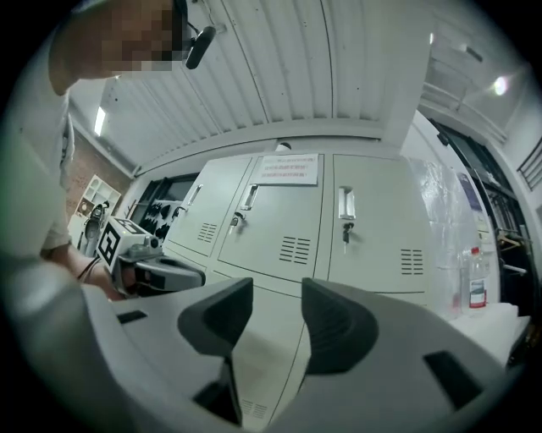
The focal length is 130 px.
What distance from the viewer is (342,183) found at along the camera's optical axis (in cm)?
34.3

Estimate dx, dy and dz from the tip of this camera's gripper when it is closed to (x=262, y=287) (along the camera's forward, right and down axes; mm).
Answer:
(166, -20, 115)

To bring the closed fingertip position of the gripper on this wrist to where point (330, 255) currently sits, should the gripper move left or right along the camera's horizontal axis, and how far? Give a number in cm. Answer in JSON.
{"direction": "right", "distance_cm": 13.3}

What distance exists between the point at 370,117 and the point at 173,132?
9.255 feet

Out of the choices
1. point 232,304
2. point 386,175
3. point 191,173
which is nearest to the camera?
point 232,304

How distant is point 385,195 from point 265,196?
356 mm

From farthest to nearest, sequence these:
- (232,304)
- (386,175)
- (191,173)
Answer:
(191,173) > (386,175) > (232,304)

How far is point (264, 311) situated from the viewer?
0.245 meters

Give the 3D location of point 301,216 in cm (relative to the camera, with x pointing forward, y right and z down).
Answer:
(33.3, 7.0, 0.1)

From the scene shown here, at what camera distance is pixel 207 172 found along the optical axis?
568 mm

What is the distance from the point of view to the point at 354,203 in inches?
12.13

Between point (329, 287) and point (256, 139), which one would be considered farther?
point (256, 139)

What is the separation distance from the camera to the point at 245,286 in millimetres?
88

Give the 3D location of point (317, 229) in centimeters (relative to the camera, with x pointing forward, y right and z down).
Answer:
(30.5, 10.4, 3.4)

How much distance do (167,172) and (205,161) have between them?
55.40 inches

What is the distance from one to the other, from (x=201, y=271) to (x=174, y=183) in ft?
10.487

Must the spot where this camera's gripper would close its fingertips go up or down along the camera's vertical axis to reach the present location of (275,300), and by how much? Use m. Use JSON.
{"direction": "down", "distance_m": 0.135}

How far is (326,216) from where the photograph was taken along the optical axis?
0.313 metres

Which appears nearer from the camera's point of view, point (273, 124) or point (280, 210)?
point (280, 210)

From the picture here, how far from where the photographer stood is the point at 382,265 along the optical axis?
22.3cm

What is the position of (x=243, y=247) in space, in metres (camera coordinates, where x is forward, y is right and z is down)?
(0.334, -0.085, 0.086)

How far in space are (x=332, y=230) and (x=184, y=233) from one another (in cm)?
49.8

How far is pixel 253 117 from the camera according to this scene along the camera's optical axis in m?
1.303

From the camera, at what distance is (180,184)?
7.414 feet

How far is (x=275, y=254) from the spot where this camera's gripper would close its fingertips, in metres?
0.201

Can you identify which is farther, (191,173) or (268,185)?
(191,173)

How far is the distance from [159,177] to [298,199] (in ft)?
12.329
